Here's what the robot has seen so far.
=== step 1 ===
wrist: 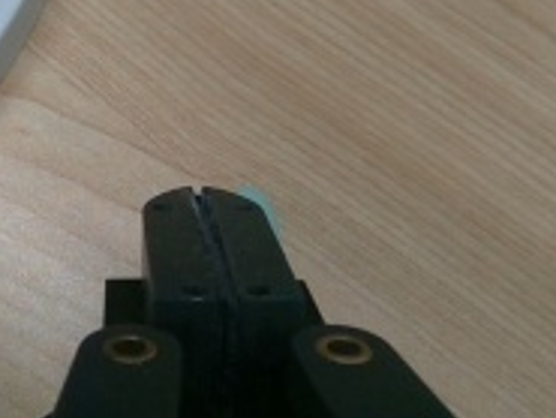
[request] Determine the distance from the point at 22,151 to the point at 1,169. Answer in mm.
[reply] 6 millimeters
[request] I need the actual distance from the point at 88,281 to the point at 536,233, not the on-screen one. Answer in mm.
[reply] 99 millimeters
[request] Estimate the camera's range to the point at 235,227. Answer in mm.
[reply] 93 millimeters
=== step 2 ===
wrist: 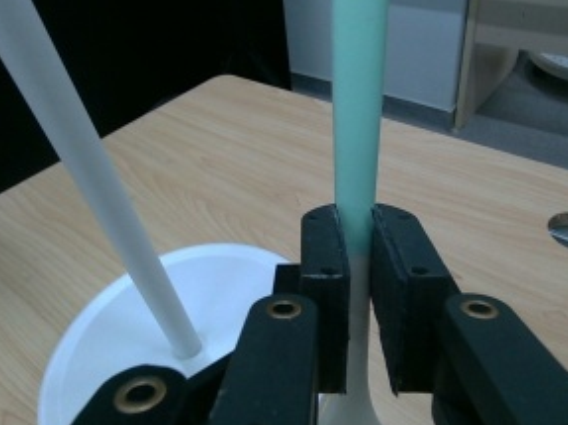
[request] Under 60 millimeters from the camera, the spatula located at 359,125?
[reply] No
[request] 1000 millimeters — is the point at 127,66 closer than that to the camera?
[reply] No
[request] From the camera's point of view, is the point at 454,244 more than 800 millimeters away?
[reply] No
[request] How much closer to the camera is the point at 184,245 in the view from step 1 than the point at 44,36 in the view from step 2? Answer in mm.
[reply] 81 millimeters
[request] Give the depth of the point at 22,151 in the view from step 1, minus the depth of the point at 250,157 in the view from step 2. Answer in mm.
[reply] -381 millimeters
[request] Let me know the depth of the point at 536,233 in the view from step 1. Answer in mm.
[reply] 158 millimeters
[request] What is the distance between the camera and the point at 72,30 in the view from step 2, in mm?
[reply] 1385 millimeters
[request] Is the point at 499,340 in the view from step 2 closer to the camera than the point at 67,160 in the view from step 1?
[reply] Yes
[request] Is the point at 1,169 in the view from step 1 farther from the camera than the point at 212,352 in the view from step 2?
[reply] No
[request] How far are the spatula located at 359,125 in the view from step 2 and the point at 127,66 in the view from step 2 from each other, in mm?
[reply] 1667 millimeters
